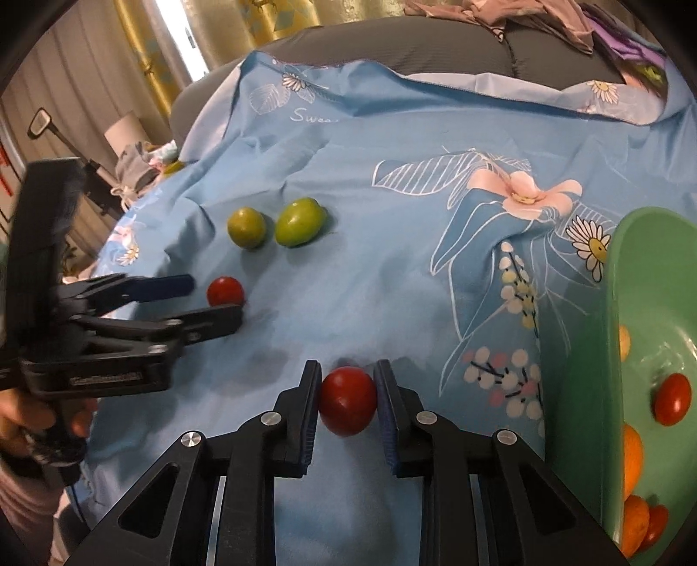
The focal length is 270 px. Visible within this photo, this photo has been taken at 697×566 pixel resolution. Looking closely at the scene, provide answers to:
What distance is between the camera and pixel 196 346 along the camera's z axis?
183 millimetres

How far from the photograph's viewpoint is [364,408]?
0.10 m

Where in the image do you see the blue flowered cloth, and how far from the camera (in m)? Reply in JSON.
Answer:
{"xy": [392, 244], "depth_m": 0.188}

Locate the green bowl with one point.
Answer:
(610, 348)

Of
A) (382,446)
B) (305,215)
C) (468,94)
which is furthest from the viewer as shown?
(468,94)

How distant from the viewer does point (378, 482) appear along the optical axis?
0.10 metres

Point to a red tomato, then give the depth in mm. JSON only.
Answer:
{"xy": [347, 406], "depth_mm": 101}

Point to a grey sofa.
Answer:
(479,44)

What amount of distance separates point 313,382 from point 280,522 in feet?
0.27

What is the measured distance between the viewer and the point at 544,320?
0.12 metres

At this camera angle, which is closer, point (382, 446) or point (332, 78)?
point (382, 446)

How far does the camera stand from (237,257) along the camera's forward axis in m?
0.23

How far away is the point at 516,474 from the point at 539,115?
49.6 cm

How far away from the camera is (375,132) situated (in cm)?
31.4

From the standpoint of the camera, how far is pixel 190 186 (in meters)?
0.36

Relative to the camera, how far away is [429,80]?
0.32m

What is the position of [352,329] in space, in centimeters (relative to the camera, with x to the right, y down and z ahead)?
(0.3, 1.8, 15.9)

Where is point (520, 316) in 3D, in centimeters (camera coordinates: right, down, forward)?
(7.7, 0.8, 10.2)

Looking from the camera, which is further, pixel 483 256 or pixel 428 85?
pixel 428 85

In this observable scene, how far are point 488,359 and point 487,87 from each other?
453 mm

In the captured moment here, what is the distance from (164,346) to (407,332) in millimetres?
125
